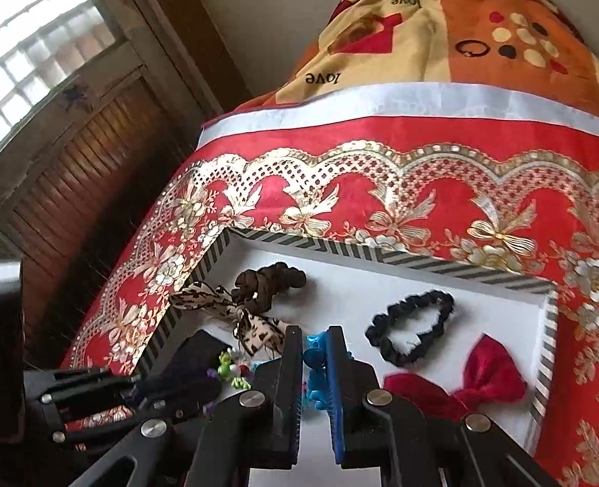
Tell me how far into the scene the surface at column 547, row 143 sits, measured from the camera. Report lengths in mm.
About 248 mm

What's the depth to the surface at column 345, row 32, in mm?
About 444 mm

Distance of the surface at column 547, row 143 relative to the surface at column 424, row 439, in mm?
About 337 mm

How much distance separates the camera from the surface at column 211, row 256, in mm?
About 341 mm

